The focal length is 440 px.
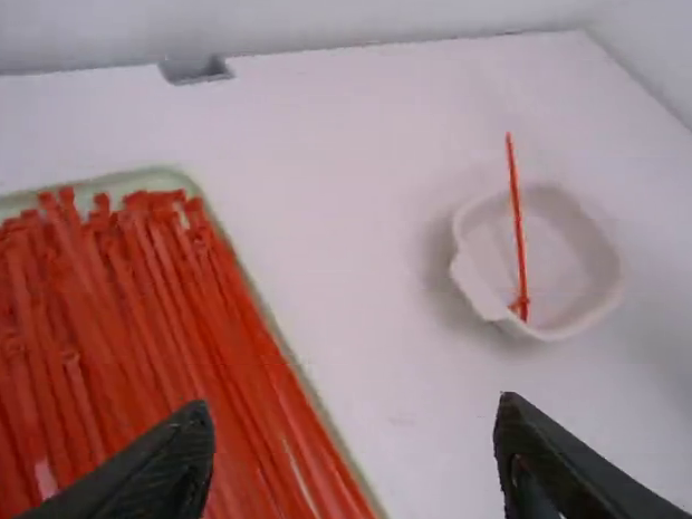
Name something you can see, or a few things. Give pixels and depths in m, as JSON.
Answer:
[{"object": "shallow white dish", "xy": [583, 301], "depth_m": 0.420}, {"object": "small grey bracket", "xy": [191, 69], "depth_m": 0.425}]

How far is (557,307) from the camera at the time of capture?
1.355 feet

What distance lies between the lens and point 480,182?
1.564ft

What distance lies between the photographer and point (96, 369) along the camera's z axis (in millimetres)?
247

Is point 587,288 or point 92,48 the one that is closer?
point 92,48

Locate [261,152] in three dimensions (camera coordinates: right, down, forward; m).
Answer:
(-0.075, -0.096, 0.391)

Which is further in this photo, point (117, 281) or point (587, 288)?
point (587, 288)

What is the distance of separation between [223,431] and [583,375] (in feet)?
1.02

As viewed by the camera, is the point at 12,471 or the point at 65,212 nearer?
the point at 12,471

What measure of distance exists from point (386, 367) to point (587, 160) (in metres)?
0.46

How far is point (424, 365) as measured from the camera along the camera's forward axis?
333mm

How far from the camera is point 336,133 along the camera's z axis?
17.23 inches

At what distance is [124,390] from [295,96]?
1.051 ft

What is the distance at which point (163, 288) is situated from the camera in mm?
287

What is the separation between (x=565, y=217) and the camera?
18.04 inches

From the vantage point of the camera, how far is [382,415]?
301mm

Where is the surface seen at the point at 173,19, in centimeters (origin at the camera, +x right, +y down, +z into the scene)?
(-15.9, -22.2, 40.2)

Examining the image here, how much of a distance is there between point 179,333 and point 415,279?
19.5 cm
